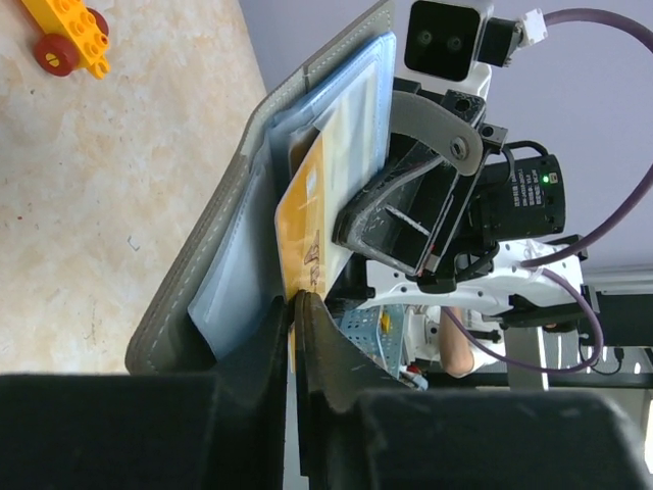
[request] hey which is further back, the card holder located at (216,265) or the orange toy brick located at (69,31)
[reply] orange toy brick
